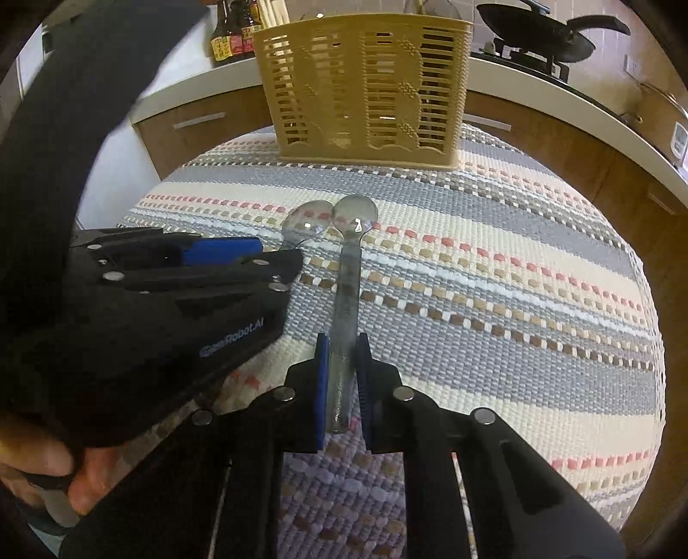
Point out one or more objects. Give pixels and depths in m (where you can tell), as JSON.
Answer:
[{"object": "kitchen counter", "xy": [559, 99]}, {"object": "wok", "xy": [537, 26]}, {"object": "striped mat", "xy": [494, 275], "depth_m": 0.150}]

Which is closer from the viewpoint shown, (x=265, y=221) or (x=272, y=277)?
(x=272, y=277)

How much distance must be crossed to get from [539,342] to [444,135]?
182 millimetres

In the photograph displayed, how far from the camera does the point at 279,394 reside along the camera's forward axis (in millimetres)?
79

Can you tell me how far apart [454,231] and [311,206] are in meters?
0.11

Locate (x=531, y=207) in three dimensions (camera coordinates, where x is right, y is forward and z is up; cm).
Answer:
(16.8, 18.5, 6.4)

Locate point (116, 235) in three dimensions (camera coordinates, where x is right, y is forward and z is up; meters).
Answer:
(-0.108, 0.091, 0.021)

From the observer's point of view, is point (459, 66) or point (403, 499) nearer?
point (403, 499)

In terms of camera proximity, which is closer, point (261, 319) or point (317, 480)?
point (261, 319)

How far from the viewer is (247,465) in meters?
0.05

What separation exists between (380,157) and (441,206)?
0.259 feet

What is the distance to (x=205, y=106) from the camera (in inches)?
14.52

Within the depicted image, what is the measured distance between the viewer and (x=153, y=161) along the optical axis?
50.0 cm

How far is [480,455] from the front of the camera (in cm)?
5.4

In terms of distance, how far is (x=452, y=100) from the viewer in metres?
0.17

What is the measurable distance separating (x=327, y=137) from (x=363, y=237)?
0.12 metres

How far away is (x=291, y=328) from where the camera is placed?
0.14 metres

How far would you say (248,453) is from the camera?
0.05m
